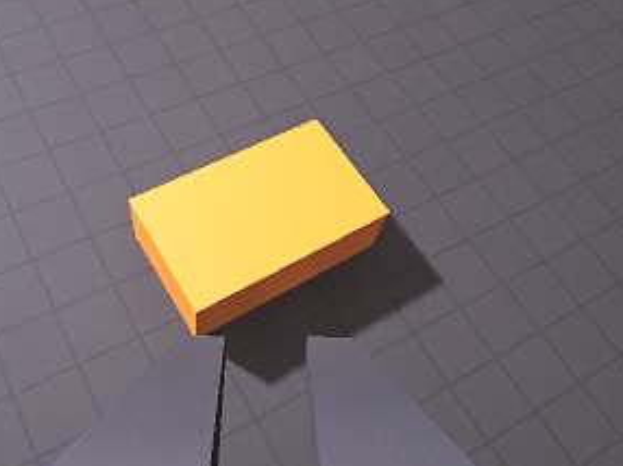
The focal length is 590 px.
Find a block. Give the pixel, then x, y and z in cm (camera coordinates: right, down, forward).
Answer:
(255,225), at (-1.3, -0.2, 13.5)

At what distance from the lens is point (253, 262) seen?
131 mm

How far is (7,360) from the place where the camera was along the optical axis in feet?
0.415

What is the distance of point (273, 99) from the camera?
17.7 centimetres

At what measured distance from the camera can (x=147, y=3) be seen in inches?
7.40

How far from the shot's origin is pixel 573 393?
147mm

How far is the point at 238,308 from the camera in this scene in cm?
13.6

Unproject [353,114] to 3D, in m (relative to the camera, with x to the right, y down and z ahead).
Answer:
(0.012, -0.035, 0.179)

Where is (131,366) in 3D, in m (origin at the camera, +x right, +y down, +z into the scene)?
(-0.041, 0.030, 0.131)

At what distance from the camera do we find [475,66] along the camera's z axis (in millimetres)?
198

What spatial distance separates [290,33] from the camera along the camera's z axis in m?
0.192
